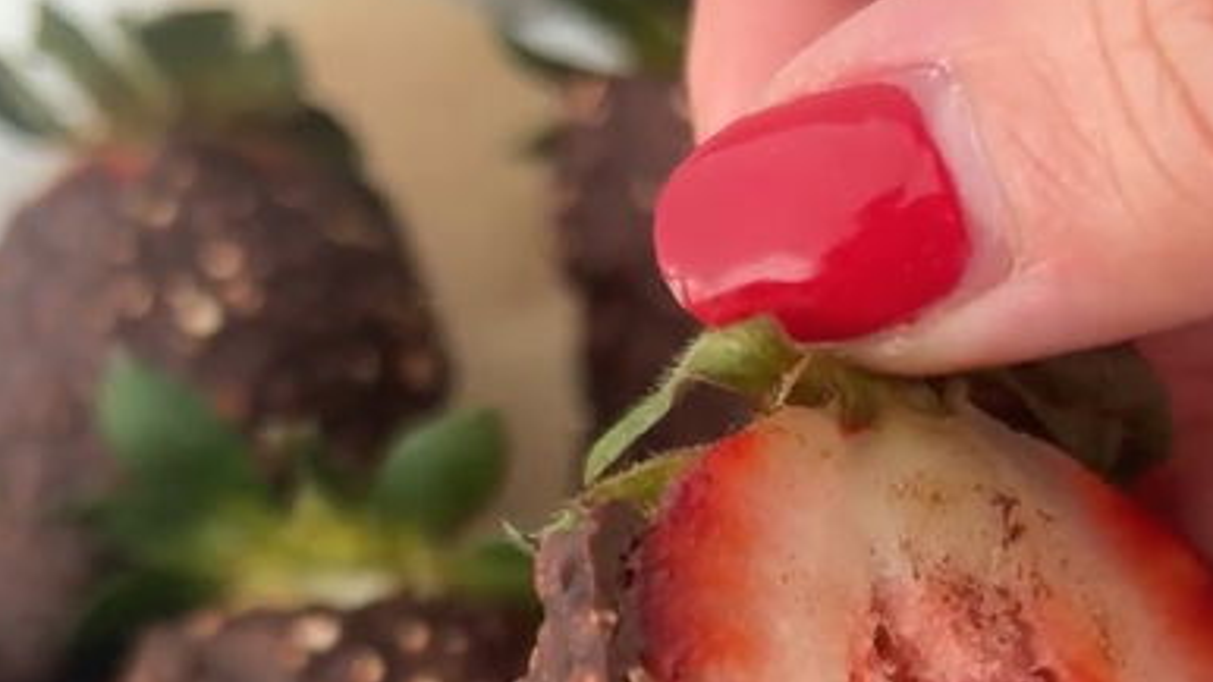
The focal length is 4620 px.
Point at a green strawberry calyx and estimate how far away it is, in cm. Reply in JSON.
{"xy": [856, 397], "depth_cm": 18.6}
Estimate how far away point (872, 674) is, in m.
0.181
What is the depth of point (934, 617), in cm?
18.3
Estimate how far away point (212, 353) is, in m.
0.274
